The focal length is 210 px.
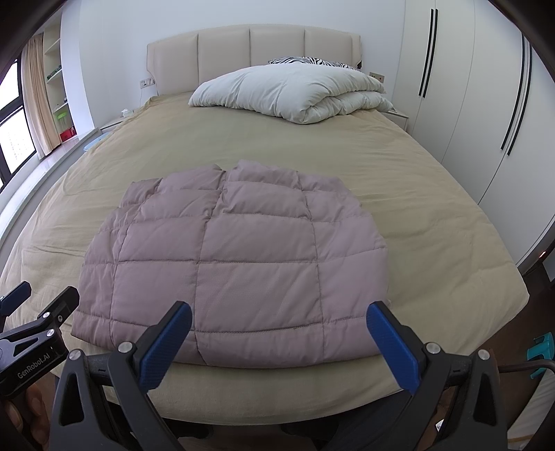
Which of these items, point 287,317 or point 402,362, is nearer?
point 402,362

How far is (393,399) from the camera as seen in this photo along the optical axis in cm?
20.1

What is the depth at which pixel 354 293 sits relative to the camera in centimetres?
22.8

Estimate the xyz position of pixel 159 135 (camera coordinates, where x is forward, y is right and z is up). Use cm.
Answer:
(73.2, -51.9, 45.5)

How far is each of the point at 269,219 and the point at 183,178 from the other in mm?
197

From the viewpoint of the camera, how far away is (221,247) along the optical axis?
0.239 metres

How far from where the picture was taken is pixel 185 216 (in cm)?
27.0

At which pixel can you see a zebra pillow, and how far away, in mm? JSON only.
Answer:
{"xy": [309, 61], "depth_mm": 803}

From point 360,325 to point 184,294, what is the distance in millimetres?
195

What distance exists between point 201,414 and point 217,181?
352mm

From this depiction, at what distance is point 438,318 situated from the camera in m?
0.262

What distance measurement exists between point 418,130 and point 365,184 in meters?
1.642

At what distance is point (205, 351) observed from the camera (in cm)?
19.4

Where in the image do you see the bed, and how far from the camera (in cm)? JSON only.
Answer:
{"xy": [434, 208], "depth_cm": 44.0}

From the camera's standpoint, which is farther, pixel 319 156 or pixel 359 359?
pixel 319 156

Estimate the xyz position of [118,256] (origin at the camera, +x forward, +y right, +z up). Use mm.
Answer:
(244, -235, -22)

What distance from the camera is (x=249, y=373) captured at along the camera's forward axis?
0.218 m

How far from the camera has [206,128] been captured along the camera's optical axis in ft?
2.433

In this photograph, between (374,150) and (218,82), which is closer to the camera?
(374,150)
